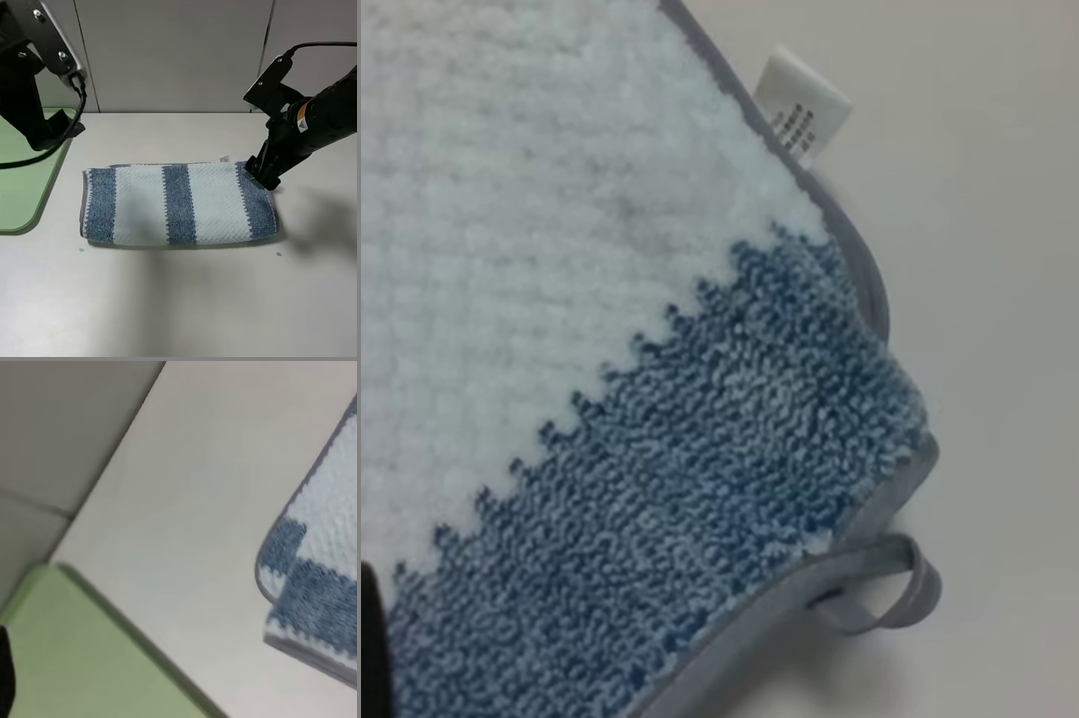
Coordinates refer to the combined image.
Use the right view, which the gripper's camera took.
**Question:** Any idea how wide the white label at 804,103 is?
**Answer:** My estimate is 1.9 centimetres.

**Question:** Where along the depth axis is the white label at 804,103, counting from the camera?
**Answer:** I'd say 23.2 centimetres.

